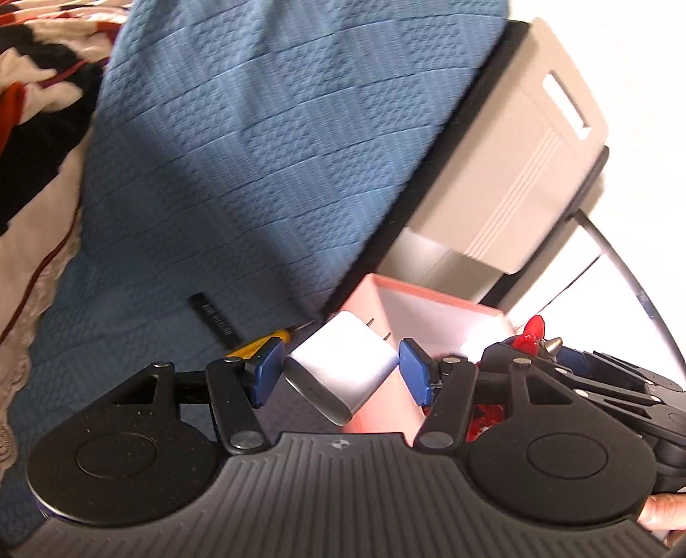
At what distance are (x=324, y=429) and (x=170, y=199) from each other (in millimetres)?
312

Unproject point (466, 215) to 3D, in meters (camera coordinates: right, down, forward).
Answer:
(0.166, -0.074, 0.408)

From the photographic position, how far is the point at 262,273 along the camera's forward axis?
0.408 m

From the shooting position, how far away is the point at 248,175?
1.051ft

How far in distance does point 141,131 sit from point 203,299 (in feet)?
0.697

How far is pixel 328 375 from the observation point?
13.2 centimetres

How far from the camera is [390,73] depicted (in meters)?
0.276

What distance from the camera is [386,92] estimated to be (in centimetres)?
28.8

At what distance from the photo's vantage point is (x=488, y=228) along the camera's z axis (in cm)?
43.7

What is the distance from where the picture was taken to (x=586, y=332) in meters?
0.491

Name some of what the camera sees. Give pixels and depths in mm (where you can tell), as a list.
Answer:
- black stick (214, 320): 356 mm
- white charger plug (338, 369): 135 mm
- yellow screwdriver (257, 346)
- pink box (433, 309): 475 mm

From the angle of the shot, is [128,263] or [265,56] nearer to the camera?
[265,56]

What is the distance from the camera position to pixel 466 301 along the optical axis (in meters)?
0.484

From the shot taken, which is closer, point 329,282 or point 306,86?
point 306,86

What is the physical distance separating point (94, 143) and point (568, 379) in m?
0.431

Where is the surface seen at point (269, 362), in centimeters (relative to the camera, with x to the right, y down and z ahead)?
(-2.8, 3.4, 11.5)

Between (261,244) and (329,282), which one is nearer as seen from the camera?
(261,244)

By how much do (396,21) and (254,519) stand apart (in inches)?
13.94
